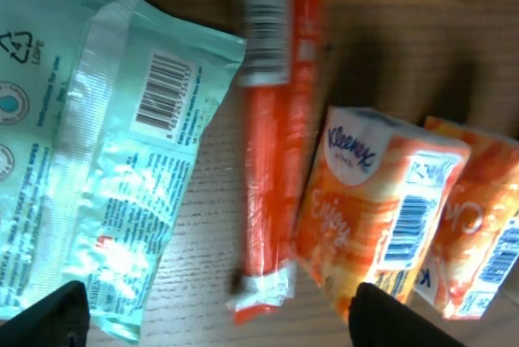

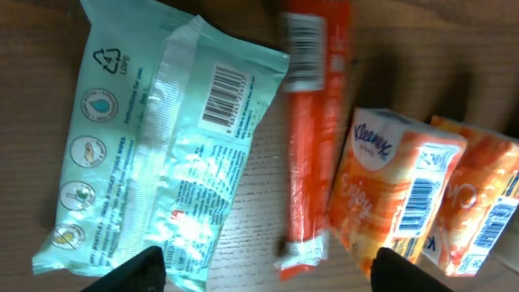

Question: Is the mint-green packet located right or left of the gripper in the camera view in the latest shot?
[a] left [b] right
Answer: a

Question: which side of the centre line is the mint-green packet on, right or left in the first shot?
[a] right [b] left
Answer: b

